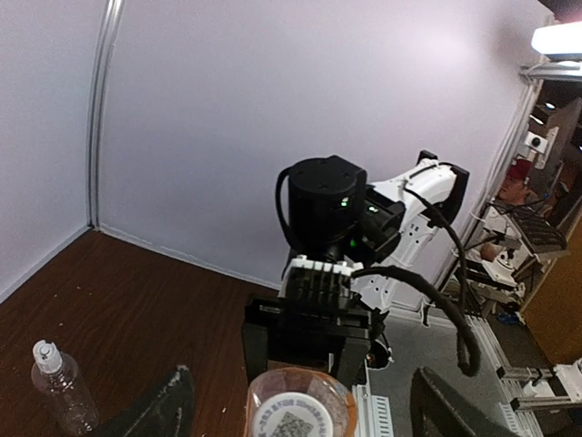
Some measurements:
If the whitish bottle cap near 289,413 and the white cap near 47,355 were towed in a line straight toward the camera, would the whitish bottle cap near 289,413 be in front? yes
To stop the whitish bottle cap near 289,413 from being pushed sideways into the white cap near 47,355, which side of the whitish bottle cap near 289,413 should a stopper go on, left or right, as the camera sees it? left
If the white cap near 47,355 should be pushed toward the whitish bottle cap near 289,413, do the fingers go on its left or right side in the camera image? left
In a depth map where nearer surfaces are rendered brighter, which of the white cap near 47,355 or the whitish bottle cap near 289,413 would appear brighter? the whitish bottle cap
